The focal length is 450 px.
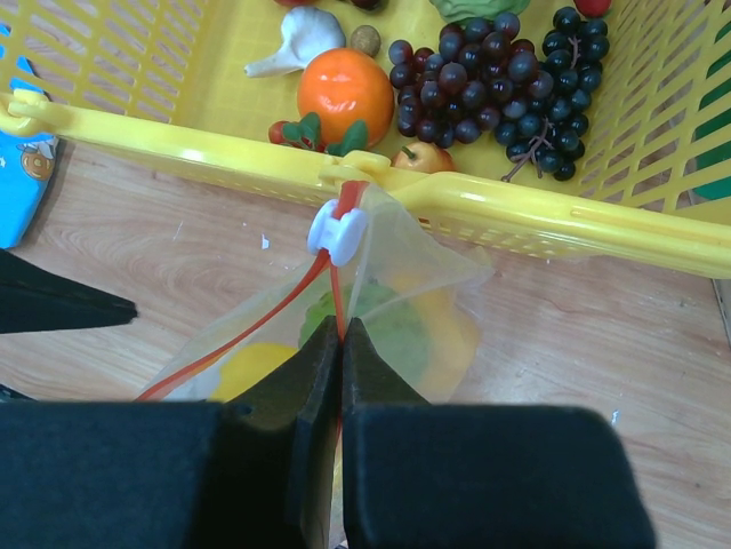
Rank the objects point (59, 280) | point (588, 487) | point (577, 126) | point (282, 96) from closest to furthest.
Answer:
point (588, 487), point (59, 280), point (577, 126), point (282, 96)

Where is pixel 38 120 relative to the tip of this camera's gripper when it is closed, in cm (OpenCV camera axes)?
(-13.1, -8.3, 3.7)

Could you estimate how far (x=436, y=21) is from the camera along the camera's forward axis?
0.404 metres

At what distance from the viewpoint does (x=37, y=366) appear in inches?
17.92

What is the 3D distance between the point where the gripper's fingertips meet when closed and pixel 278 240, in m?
0.283

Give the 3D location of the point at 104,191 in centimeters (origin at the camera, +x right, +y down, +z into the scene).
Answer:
(-27.1, -8.4, 46.3)

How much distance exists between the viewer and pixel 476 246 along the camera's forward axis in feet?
1.246

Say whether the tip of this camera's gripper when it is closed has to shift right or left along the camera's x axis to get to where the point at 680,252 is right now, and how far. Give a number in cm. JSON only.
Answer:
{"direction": "right", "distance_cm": 10.4}

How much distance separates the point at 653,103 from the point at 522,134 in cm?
10.6

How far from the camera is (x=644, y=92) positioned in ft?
0.878

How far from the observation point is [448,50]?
346 millimetres

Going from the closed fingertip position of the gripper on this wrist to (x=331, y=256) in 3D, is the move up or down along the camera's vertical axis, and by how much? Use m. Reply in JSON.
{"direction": "up", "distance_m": 0.023}

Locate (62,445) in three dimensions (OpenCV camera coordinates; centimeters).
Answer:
(-2.1, 1.2, 3.1)

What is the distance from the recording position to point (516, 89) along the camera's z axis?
0.332 meters

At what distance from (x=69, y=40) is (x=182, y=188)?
152 millimetres

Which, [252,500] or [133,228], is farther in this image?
[133,228]

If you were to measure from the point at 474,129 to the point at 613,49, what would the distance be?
0.419ft

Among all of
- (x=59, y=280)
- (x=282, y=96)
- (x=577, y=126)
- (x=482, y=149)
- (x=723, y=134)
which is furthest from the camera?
(x=282, y=96)

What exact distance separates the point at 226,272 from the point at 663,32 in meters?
0.379

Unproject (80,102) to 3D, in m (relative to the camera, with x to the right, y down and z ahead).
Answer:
(-0.220, -0.132, 0.344)

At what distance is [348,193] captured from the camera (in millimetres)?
112

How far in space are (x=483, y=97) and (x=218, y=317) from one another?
0.979 ft

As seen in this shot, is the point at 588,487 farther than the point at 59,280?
No

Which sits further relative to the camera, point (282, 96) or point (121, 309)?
point (282, 96)

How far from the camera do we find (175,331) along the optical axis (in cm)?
42.8

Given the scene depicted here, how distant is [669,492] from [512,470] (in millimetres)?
406

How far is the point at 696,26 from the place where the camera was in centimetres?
22.6
